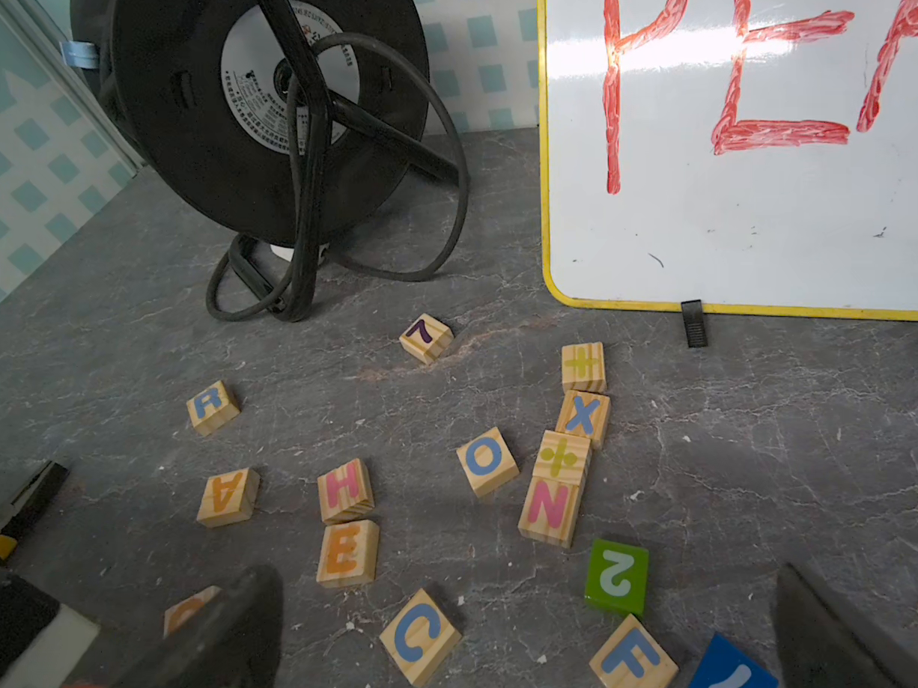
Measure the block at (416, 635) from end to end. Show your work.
Physical size ≈ 3.3 cm
Edges: (395, 617), (443, 660)
Size in pixels = √((443 − 395)² + (660 − 617)²) = 64 px
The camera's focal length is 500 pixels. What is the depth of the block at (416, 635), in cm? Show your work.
Distance = focal length × physical size / size in pixels = 500 × 3.3 / 64 = 25.8 cm
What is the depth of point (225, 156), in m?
0.376
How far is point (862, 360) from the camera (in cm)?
32.7
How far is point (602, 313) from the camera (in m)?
0.396
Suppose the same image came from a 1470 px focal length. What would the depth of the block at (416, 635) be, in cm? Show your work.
Distance = focal length × physical size / size in pixels = 1470 × 3.3 / 64 = 75.8 cm
